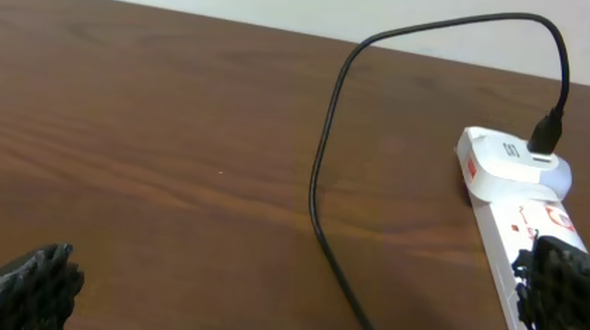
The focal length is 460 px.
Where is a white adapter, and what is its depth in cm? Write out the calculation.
Pixel: (519, 179)
Edge pixels: (486, 248), (570, 223)
Span in the image = √((570 − 486)² + (248 − 223)²) = 88 px
Physical span ≈ 6.1 cm
Distance = focal length × physical span ÷ span in the image = 460 × 6.1 ÷ 88 = 31.9 cm
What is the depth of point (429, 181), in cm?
36.9
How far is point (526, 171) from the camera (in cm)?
31.7
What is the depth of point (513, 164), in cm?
31.8
